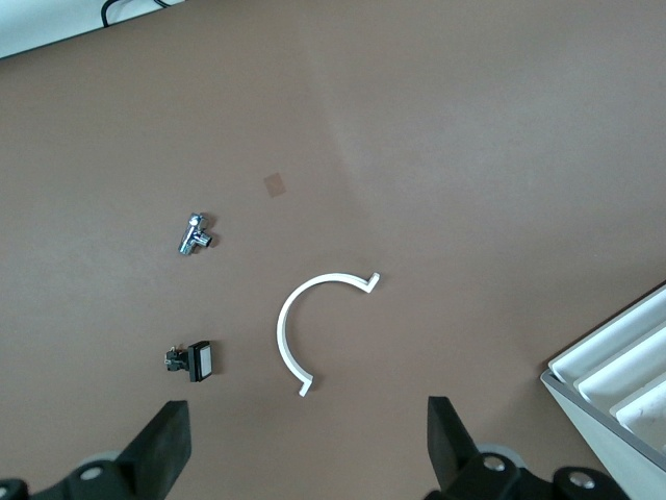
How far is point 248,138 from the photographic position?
0.566 meters

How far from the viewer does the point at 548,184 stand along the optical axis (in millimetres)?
553

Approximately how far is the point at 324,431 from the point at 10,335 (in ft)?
1.575

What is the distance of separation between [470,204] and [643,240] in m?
0.242

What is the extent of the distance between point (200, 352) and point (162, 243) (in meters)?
0.165

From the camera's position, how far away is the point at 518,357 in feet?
1.847

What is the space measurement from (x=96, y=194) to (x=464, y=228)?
20.75 inches

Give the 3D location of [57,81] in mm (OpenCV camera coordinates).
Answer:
(-400, -248, 574)

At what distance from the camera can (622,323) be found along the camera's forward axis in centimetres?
54.0

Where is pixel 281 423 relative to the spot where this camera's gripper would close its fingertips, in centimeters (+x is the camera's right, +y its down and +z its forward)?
(-6.8, 18.0, 41.3)

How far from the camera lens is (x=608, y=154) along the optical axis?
21.59 inches

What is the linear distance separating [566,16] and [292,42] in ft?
1.233

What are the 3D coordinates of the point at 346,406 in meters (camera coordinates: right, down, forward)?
(0.014, 0.217, 0.574)

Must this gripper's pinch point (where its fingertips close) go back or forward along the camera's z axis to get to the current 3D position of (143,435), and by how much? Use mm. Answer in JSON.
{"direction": "back", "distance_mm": 41}

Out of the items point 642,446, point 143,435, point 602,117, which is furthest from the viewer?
point 602,117

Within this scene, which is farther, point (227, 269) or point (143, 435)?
point (227, 269)

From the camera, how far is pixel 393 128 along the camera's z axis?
1.832 ft

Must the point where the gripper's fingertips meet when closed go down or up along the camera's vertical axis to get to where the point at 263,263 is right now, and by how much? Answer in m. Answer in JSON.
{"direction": "up", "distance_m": 0.050}

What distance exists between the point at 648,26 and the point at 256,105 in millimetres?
542

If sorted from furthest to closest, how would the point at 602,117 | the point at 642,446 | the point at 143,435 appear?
the point at 602,117
the point at 642,446
the point at 143,435

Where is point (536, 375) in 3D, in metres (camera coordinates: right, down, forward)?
(0.281, 0.170, 0.563)

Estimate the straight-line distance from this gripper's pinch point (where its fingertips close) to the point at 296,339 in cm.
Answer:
41.6

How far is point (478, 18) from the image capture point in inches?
21.64

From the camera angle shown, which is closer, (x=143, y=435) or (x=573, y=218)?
(x=143, y=435)

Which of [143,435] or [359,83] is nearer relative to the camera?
[143,435]

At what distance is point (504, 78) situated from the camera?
551mm

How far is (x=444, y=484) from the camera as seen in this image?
12.2cm
